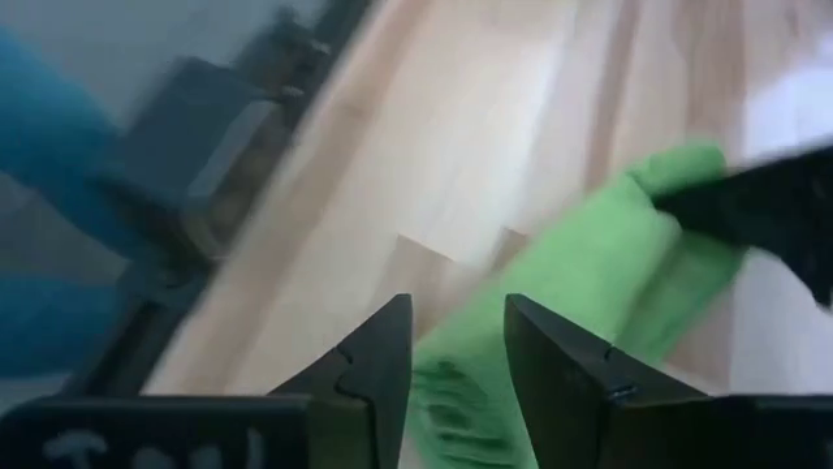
The green towel at pixel (x=612, y=261) is positioned to the gripper's right.
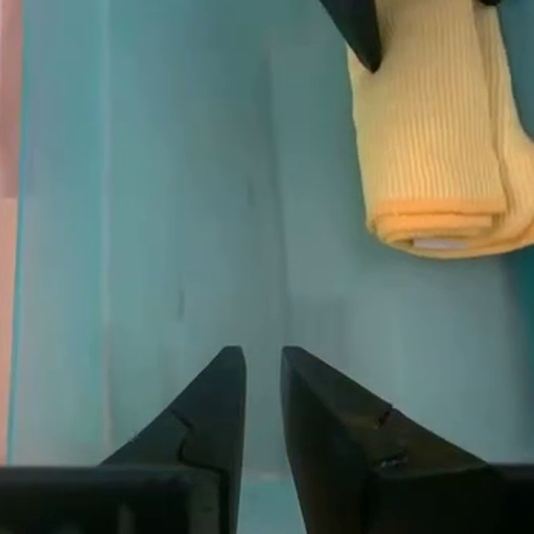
The yellow towel at pixel (x=454, y=138) is positioned to the gripper's right.
